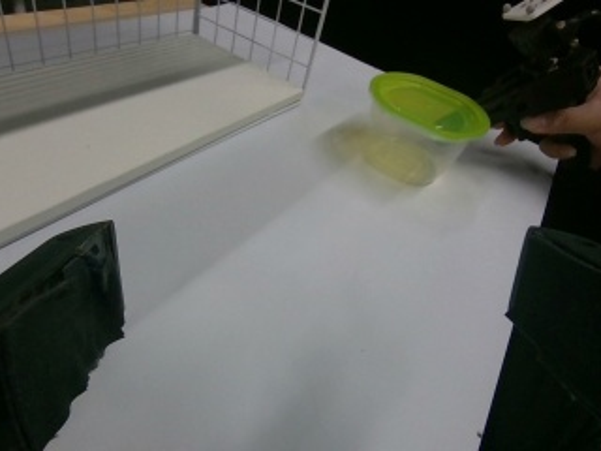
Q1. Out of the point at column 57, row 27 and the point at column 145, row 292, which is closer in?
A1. The point at column 145, row 292.

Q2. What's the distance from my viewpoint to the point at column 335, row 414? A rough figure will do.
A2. 19 cm.

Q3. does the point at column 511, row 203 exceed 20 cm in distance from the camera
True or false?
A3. True.

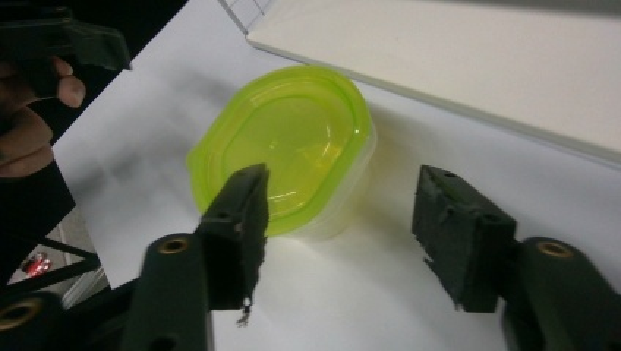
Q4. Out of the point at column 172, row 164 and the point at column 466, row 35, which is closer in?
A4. The point at column 466, row 35.

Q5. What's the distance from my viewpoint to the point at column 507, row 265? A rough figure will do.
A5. 7 cm.

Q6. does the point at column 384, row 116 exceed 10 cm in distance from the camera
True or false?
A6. True.

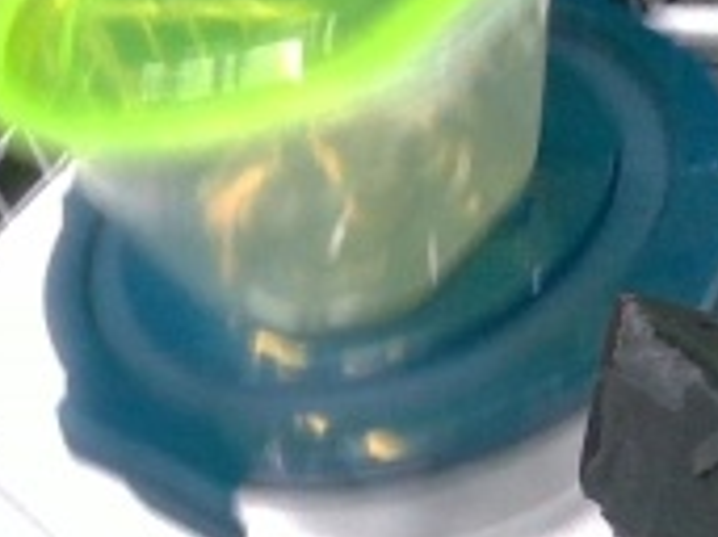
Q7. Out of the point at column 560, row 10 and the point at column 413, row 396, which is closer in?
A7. The point at column 413, row 396.

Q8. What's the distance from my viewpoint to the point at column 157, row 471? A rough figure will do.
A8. 17 cm.

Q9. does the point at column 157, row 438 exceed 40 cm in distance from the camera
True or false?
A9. False.

